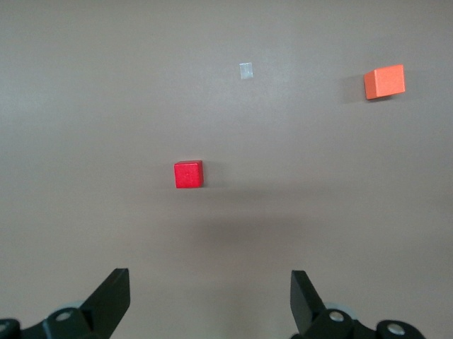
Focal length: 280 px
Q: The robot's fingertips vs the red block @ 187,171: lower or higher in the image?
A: lower
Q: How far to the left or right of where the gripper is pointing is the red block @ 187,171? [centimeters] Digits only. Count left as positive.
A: 7.0
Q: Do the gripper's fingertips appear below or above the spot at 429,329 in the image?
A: above
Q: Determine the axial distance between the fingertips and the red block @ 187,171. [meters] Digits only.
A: 0.378
